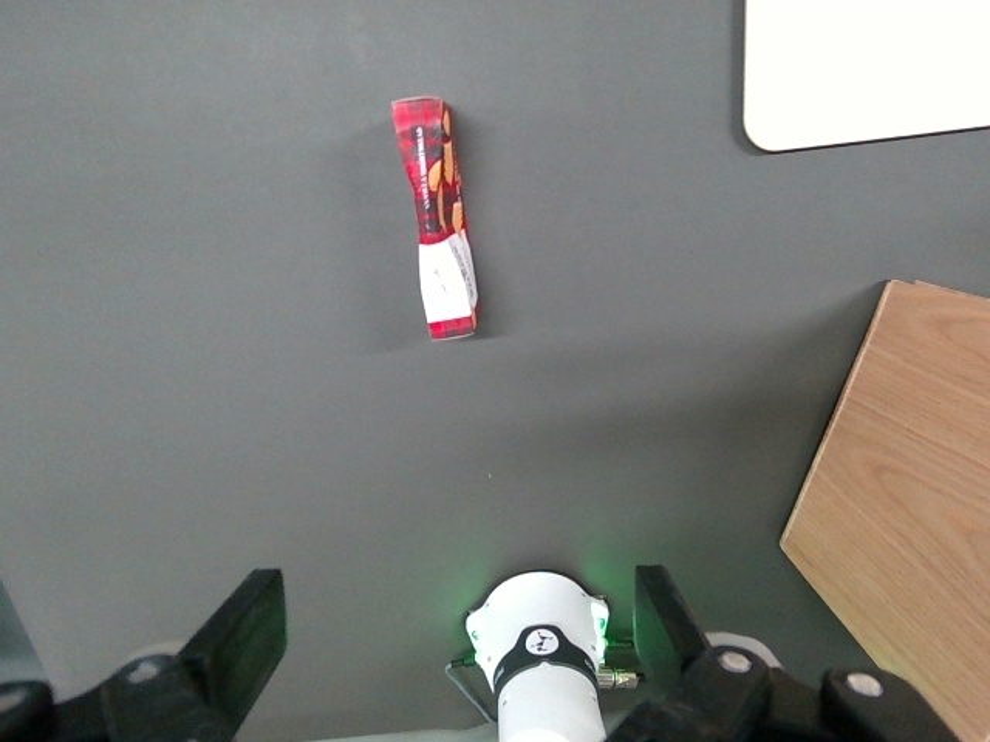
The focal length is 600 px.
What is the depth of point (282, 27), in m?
0.558
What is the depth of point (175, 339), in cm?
65.3
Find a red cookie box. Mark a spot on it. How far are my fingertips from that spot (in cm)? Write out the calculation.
Where the fingertips would meet: at (454, 571), depth ≈ 16.3 cm
Red cookie box: at (436, 218), depth ≈ 54.4 cm
Forward = object depth - fingertip depth = 54.4 - 16.3 = 38.1 cm
Right of the fingertips ≈ -4.4 cm
Down from the fingertips ≈ -19.8 cm
Straight-line distance = √(forward² + right² + down²) = √(38.1² + (-4.4)² + (-19.8)²) = 43.2 cm
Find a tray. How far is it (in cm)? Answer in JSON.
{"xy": [867, 68], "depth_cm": 58.0}
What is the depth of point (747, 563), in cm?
77.5
